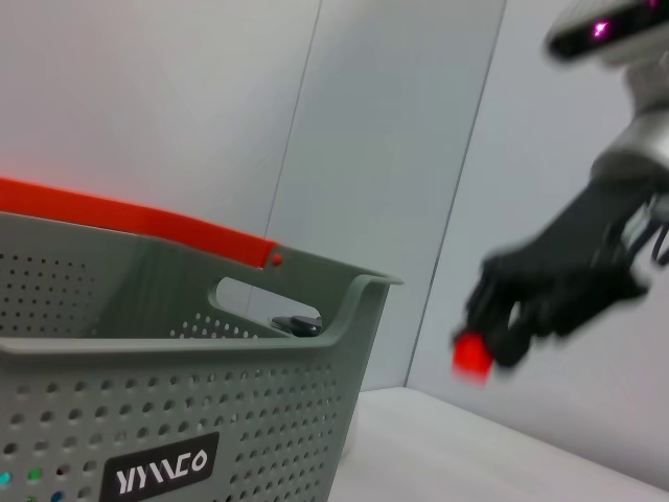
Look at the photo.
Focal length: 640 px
checking depth order, the bin at pixel 261,387 or point 584,71 nearer the camera?
bin at pixel 261,387
distance from camera to point 527,375 in cm?
88.9
What is the depth value of point 23,392 in cm?
20.9
What is the depth value of point 228,186 in cm?
60.2
Distance from point 294,478 to point 584,71 in cm?
74.1
What's the z-distance of point 294,478 from the camera in cm?
34.8
what depth is point 540,428 at
(Unit: cm)
87.6
